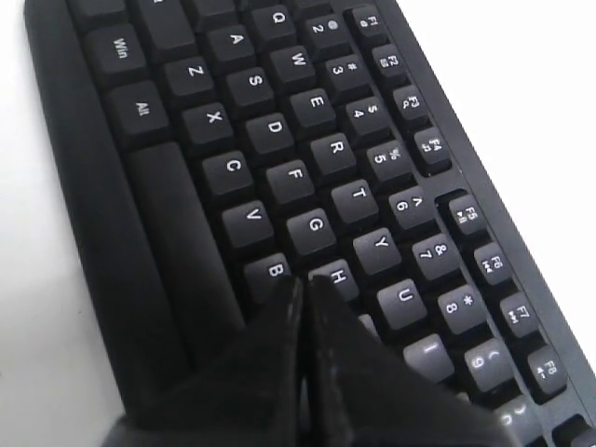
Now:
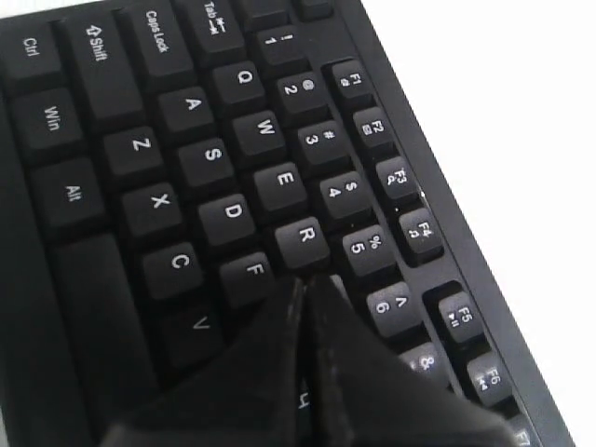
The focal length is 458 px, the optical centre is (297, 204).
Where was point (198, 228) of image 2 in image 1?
[247, 140]
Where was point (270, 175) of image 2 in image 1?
[304, 98]
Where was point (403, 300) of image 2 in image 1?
[419, 200]
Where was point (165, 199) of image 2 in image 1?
[218, 116]
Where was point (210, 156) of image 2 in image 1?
[253, 82]
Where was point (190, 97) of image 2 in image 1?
[234, 33]
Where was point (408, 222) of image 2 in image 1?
[420, 139]
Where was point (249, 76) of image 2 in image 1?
[282, 17]
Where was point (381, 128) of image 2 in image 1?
[396, 62]
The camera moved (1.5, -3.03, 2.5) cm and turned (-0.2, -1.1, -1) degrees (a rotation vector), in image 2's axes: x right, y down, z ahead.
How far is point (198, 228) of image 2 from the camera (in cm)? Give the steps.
Same point in image 1: (247, 140)
Lens distortion: small
Without the rotation = (247, 140) rotated by (0.2, 1.1, 1) degrees = (257, 138)
Disparity in y = 138 - 228 = -90 px
Pixels from centre = 138 - 204 = -66 px
Depth = (focal length * move down - pixels from centre * move ahead) / disparity = (458 * (-3.03) - (-66) * 2.5) / (-90) = (-1387.74 - (-165)) / (-90) = -1222.74 / (-90) = 13.6 cm
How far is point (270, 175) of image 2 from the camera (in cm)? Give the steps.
Same point in image 1: (304, 98)
Lens distortion: small
Without the rotation = (304, 98) rotated by (0.2, 1.1, 1) degrees = (315, 96)
Disparity in y = 96 - 175 = -79 px
Pixels from centre = 96 - 204 = -108 px
Depth = (focal length * move down - pixels from centre * move ahead) / disparity = (458 * (-3.03) - (-108) * 2.5) / (-79) = (-1387.74 - (-270)) / (-79) = -1117.74 / (-79) = 14.1 cm
